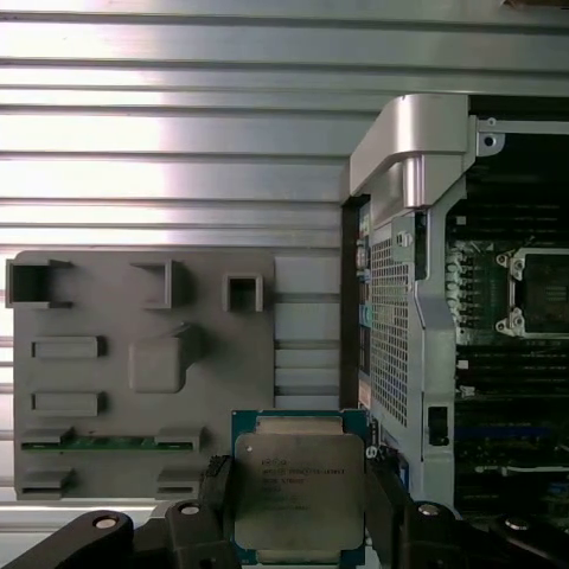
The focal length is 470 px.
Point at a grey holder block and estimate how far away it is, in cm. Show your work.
Pixel: (160, 360)
Edges: (165, 334), (165, 392)
Apparent span = 392 - 334 = 58 px
Physical span ≈ 3.2 cm
Distance = focal length * physical span / apparent span = 470 * 3.2 / 58 = 25.9 cm
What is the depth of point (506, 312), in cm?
38.7
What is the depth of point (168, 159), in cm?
40.2
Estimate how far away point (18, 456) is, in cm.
39.2
